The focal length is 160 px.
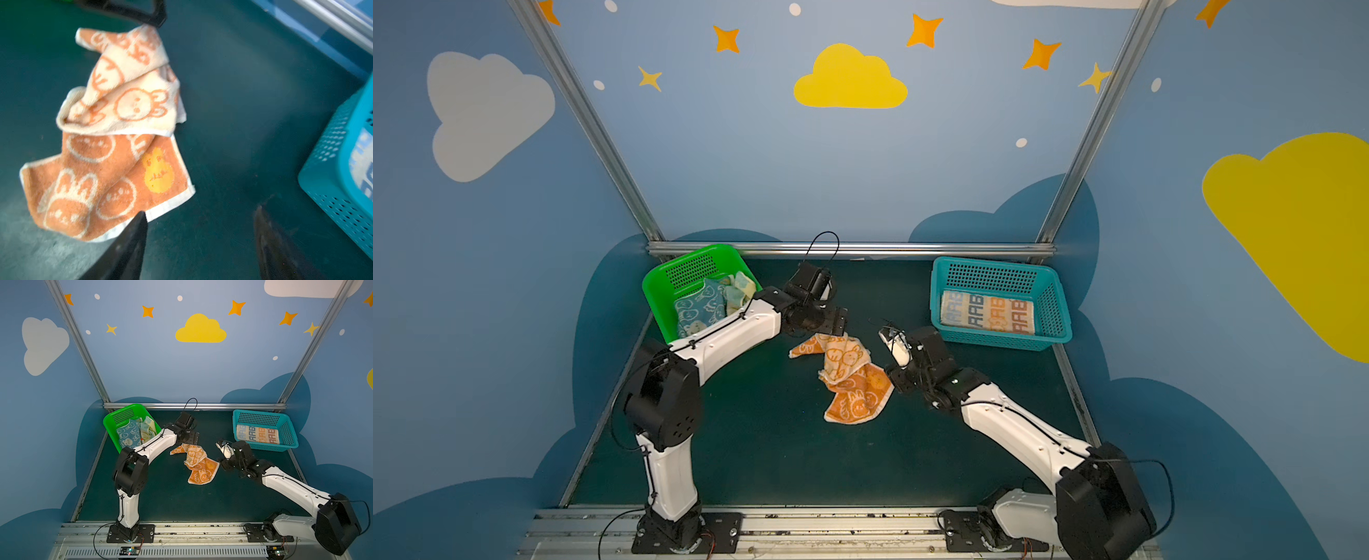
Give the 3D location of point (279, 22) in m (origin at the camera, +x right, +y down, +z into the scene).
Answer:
(0.226, -0.266, 0.356)

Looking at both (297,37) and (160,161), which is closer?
(160,161)

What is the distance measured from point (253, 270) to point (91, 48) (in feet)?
1.287

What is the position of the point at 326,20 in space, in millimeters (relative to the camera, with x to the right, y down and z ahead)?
(274, -219, 281)

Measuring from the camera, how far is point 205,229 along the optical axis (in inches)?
8.43

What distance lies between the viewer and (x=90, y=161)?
0.185 meters

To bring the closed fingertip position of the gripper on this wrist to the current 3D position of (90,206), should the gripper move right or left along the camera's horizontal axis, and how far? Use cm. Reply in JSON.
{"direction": "left", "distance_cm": 10.6}

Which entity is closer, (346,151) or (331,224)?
(346,151)

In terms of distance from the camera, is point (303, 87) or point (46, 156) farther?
point (303, 87)

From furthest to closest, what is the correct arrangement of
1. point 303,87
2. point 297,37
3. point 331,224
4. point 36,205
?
point 297,37 → point 303,87 → point 331,224 → point 36,205

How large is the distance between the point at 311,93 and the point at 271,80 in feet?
0.298

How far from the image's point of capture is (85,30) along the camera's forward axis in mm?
249

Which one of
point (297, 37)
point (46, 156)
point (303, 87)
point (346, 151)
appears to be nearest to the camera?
point (346, 151)

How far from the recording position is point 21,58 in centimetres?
24.6

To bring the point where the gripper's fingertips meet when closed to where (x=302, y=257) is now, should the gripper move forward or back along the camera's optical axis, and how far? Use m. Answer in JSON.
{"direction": "back", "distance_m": 0.034}

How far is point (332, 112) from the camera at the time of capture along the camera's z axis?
0.302 metres

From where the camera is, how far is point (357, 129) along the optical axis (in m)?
0.167

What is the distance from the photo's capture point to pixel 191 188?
22.6cm

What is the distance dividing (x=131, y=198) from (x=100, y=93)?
0.127m

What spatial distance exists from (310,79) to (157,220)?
0.390 metres

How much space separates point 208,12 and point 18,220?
44.8cm

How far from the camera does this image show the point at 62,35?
0.267m

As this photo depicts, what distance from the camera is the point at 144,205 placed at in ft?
0.698

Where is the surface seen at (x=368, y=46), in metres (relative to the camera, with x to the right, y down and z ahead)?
(0.346, -0.165, 0.270)

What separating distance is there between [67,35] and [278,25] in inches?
17.45

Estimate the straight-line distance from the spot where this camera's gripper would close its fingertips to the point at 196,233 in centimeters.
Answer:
13.4

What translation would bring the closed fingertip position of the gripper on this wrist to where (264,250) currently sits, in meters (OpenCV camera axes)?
(0.037, 0.008, -0.015)
